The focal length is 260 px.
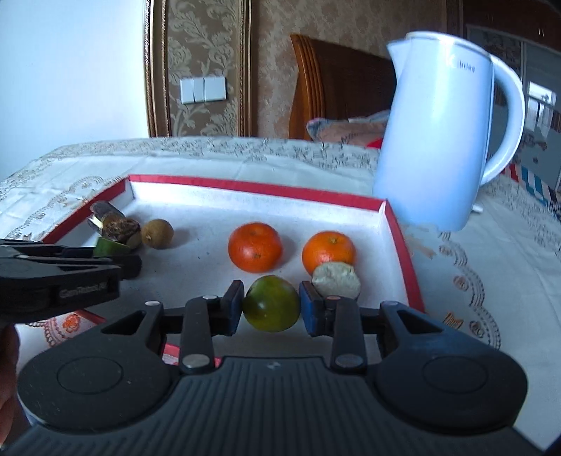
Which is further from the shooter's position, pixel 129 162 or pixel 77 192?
pixel 129 162

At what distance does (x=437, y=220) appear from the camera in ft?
0.88

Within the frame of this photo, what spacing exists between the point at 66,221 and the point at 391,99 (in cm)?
167.5

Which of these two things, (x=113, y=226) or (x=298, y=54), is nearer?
(x=113, y=226)

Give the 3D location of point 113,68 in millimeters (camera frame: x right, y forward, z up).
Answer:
(-545, 660, 527)

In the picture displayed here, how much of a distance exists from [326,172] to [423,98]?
19.7 cm

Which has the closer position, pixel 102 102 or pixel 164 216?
pixel 164 216

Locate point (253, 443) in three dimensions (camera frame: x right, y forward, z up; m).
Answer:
(-0.003, 0.033, -0.038)

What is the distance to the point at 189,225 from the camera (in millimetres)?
263

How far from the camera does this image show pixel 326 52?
3.370 ft

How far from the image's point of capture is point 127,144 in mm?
554

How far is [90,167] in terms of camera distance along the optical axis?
427 mm

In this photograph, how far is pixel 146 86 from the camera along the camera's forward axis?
724mm

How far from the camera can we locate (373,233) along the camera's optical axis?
25.5 centimetres

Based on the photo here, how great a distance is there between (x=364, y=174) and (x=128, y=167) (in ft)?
1.34

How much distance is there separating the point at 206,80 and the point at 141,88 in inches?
9.41

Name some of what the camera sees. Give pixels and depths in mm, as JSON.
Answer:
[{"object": "green round fruit", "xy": [271, 303], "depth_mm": 123}]

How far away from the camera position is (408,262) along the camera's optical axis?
0.575 feet
